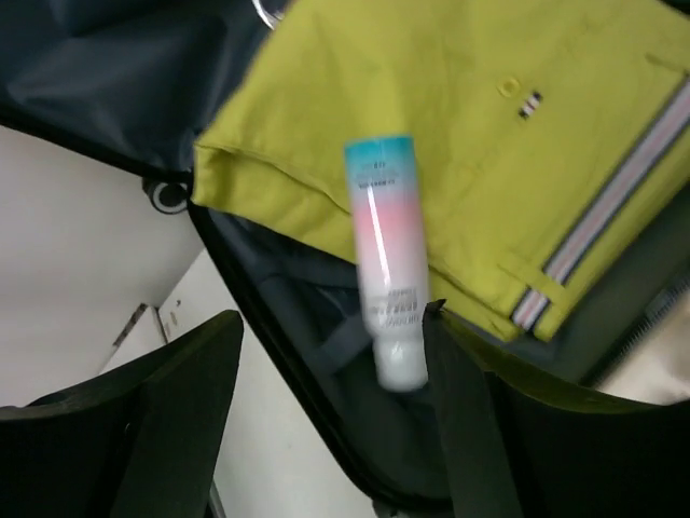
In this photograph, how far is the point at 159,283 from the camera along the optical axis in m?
0.69

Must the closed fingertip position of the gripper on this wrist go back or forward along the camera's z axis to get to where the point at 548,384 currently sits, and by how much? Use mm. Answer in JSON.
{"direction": "back", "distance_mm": 69}

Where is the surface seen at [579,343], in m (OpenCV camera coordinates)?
(0.145, 0.051, 0.263)

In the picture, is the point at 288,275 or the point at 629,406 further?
the point at 288,275

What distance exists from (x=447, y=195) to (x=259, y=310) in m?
0.17

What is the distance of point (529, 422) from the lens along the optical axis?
0.206ft

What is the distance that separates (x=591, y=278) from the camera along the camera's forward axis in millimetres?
273

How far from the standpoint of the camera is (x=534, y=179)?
11.68 inches

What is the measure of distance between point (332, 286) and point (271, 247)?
7.2cm

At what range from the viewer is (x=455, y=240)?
12.39 inches

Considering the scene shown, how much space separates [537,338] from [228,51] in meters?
0.41

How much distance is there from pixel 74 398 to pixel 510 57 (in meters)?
0.33

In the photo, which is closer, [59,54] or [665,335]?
[665,335]

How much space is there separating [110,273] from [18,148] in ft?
0.69

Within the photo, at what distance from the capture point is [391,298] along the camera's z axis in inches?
11.17

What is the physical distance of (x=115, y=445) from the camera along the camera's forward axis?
0.226ft

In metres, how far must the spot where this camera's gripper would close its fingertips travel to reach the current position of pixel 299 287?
0.22

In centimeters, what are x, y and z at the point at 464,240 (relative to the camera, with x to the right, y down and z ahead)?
(8.6, -1.6, 31.1)

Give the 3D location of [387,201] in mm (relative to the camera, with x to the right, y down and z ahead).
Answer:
(26, -39, 277)

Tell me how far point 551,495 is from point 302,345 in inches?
10.00

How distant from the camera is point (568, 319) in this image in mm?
275

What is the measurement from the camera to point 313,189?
33.5 centimetres

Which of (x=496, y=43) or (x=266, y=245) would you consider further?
(x=266, y=245)

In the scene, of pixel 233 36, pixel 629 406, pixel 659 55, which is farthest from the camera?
pixel 233 36

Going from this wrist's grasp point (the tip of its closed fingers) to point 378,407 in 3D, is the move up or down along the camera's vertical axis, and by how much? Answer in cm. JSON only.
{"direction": "down", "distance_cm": 7.5}

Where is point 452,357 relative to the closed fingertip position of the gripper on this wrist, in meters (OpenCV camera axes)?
(0.032, 0.005, -0.041)

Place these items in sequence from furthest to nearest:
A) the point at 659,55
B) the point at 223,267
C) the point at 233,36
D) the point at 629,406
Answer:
the point at 233,36 → the point at 223,267 → the point at 659,55 → the point at 629,406
